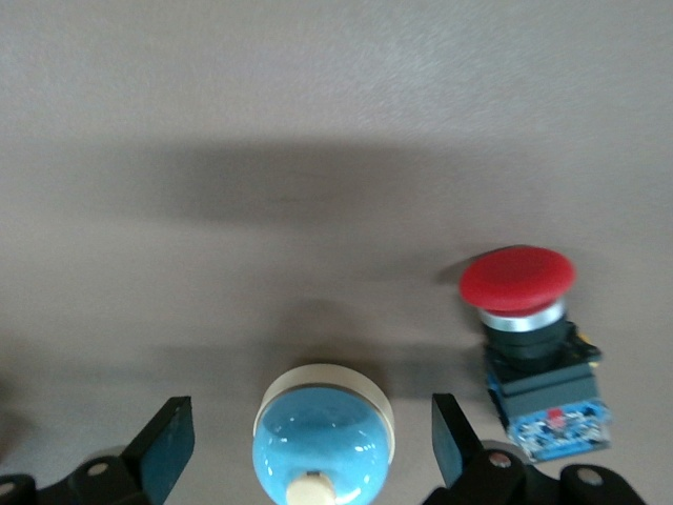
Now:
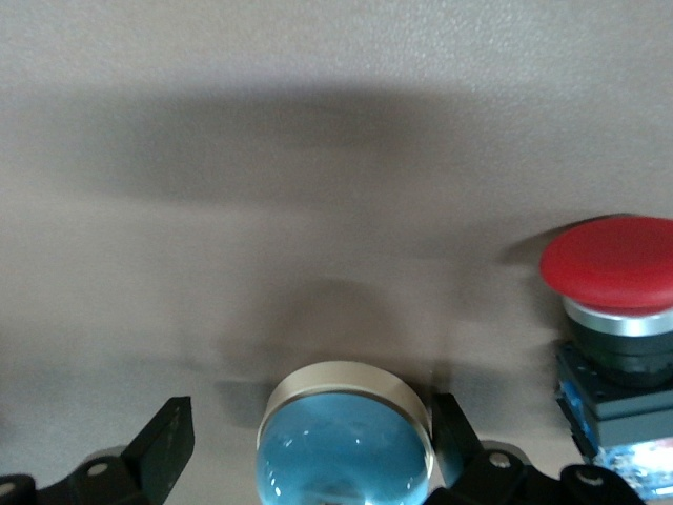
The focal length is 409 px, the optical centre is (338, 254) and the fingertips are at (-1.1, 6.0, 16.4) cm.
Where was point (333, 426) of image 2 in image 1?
[314, 413]
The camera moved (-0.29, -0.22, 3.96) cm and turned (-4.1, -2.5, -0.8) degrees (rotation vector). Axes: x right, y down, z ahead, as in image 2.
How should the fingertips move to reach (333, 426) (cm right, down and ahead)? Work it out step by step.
In image 1: (314, 413)
Lens distortion: small
With the camera's turn undone = (314, 413) rotated by (4.1, 2.5, 0.8) degrees = (330, 380)
Shift in y = 380 - 426 = -46 px
Pixels from centre = 380 - 254 = 126 px
Depth = (focal length * move down - pixels from centre * move ahead) / shift = (409 * (-0.22) - 126 * 3.96) / (-46) = (-89.98 - 498.96) / (-46) = -588.94 / (-46) = 12.8 cm
Right of the camera = (x - centre x) * depth / focal length = (333 - 338) * 12.8 / 409 = -0.2 cm
Down from the camera = (y - centre y) * depth / focal length = (426 - 254) * 12.8 / 409 = 5.4 cm
Offset = (right, down, depth) - fingertips = (-0.2, 5.4, 12.8) - (-1.1, 6.0, 16.4) = (0.9, -0.6, -3.6) cm
Between the fingers? maybe
